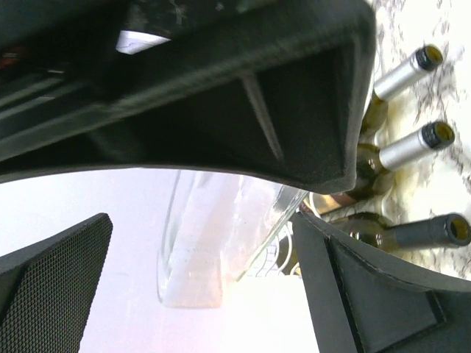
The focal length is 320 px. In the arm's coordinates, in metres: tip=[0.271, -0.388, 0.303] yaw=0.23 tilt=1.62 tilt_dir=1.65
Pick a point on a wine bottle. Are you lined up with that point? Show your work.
Wine bottle: at (444, 231)
Where the gripper would land if lowered vertically: right of the image
Gap right in the image ~ -0.033 m
Gap up in the image ~ 0.071 m
Image right, in the arm's axes = (cos(yaw), sin(yaw)) = (cos(0.23), sin(0.23)) = (0.974, 0.228)
Image up, in the arm's axes = (-sin(yaw), cos(yaw)) = (-0.228, 0.974)
Move = gap right * image right + gap up * image up = -0.033 * (0.974, 0.228) + 0.071 * (-0.228, 0.974) = (-0.048, 0.062) m
Goal = tip + move = (0.271, -0.388) + (-0.048, 0.062) = (0.223, -0.326) m
Distance to move = sqrt((-0.048)**2 + 0.062**2) = 0.078 m
Lined up (within 0.02 m)? 0.078 >= 0.02, so no
